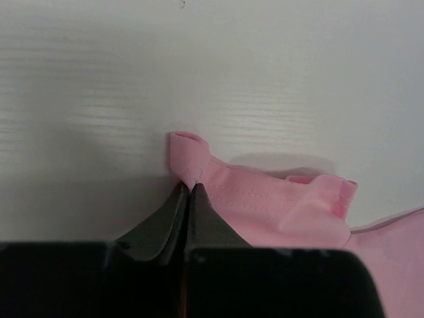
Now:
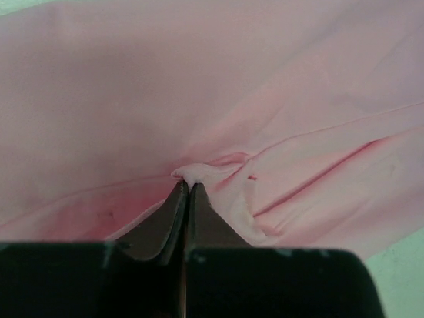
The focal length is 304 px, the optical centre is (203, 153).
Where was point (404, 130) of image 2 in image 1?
out of view
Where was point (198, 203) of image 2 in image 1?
on the gripper
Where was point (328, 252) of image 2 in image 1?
on the gripper
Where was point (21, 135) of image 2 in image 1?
out of view
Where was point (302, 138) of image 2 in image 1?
out of view
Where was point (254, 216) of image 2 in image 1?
out of view
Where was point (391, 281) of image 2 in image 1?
out of view
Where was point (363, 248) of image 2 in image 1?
out of view
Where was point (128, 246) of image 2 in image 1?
on the gripper
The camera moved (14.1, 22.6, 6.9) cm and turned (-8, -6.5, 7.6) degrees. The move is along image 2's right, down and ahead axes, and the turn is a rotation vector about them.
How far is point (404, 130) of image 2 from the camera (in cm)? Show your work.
In image 1: out of view, so can't triangulate
Depth by eye ≈ 24.9 cm
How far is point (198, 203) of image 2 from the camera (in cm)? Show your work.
In image 1: it moves with the camera, so can't triangulate
Depth by eye ≈ 11.1 cm
